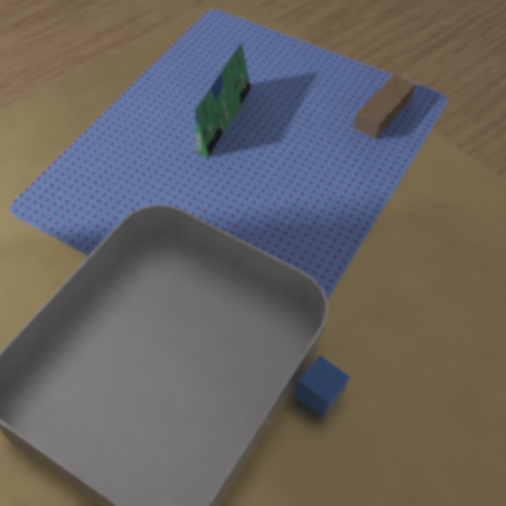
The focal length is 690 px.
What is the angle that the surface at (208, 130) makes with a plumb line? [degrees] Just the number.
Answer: 13
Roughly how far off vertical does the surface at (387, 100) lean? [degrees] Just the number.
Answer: 89
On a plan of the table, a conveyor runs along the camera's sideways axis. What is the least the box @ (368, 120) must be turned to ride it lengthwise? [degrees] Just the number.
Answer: 54
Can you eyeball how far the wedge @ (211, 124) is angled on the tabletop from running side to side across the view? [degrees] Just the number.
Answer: 68
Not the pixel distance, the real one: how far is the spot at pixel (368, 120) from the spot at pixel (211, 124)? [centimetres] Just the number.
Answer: 20.9
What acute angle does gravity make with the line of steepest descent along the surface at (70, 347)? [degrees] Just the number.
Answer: 90
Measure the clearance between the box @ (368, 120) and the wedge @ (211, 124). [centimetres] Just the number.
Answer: 15.6
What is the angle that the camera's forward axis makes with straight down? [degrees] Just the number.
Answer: 36
